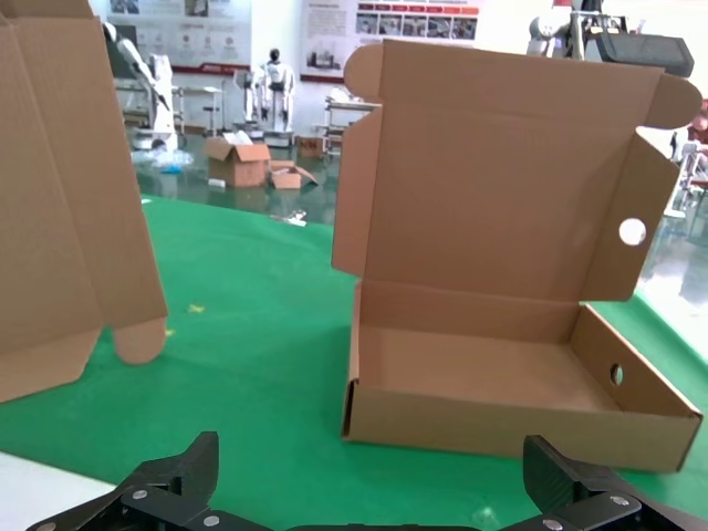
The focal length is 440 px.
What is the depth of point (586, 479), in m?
0.113
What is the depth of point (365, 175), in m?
0.371
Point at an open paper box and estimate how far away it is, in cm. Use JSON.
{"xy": [514, 333], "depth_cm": 45.1}
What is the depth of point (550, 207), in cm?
39.2
